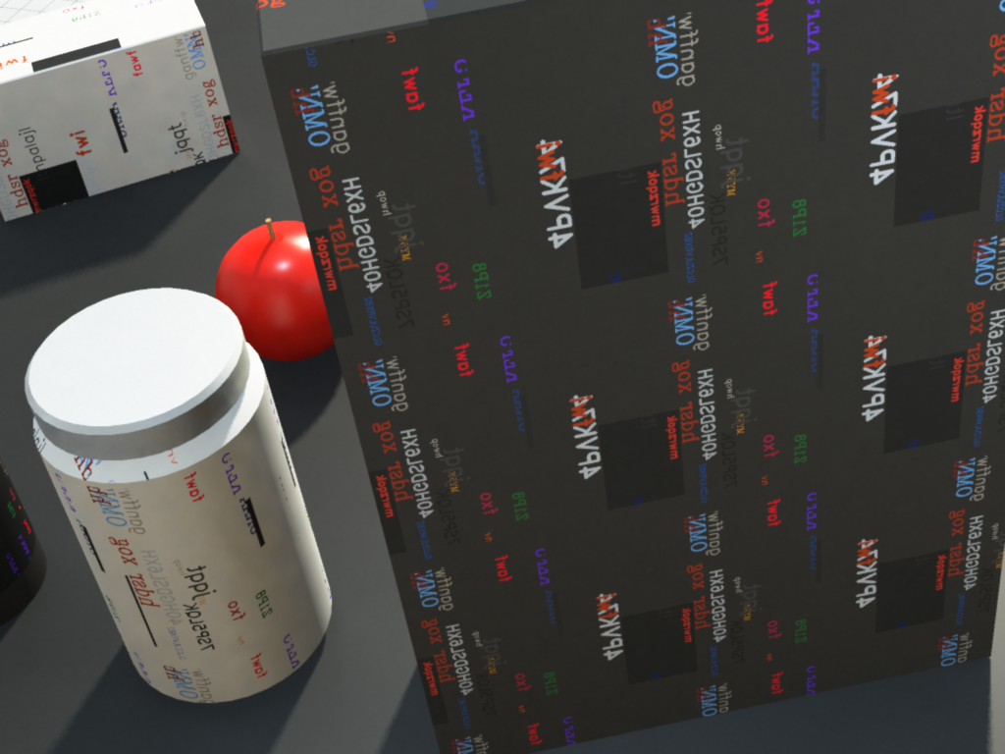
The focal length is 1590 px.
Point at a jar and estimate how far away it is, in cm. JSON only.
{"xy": [181, 492], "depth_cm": 50.6}
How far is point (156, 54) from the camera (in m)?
0.810
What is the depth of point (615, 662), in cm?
52.2
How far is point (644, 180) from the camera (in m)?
0.400
